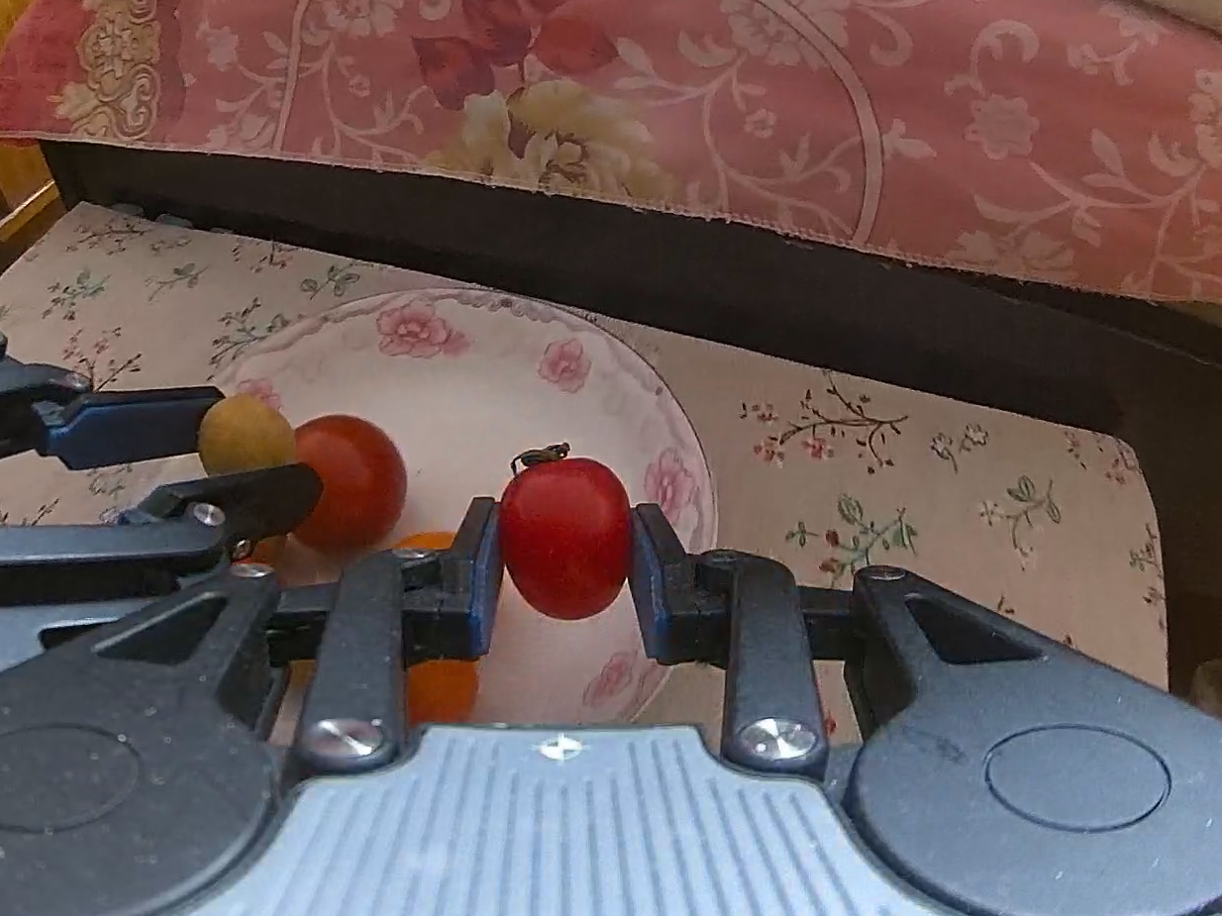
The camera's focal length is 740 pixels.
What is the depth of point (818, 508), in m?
0.224
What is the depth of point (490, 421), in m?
0.251
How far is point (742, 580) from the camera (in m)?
0.092
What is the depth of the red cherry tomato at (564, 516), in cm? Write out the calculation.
Physical span: about 3.0 cm
Opposite edges: (564, 458), (564, 618)
Span in the image = 618 - 458 = 160 px
Depth = focal length * physical span / span in the image = 740 * 3.0 / 160 = 13.9 cm
